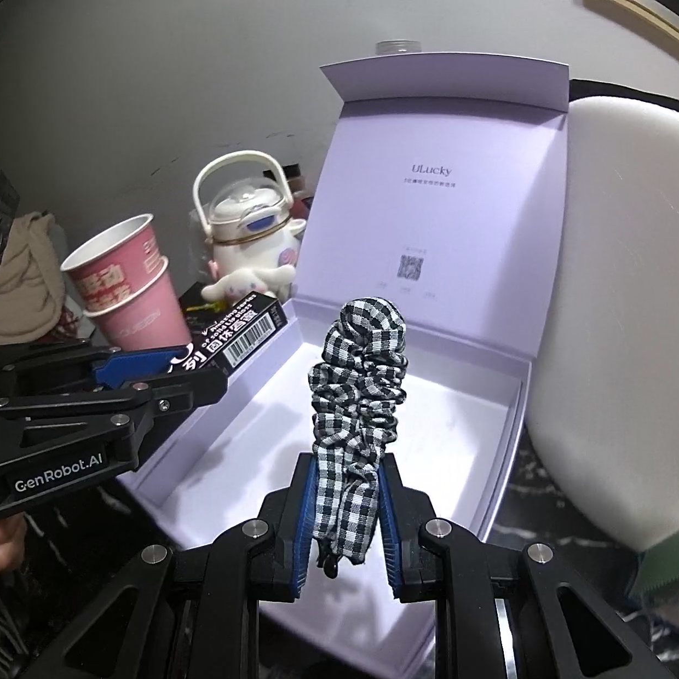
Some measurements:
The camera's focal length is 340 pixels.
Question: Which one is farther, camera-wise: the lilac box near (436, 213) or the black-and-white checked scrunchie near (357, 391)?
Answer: lilac box

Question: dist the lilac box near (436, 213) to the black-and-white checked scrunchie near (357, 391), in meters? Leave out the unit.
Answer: 0.20

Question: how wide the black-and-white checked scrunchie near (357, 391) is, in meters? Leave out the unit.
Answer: 0.03

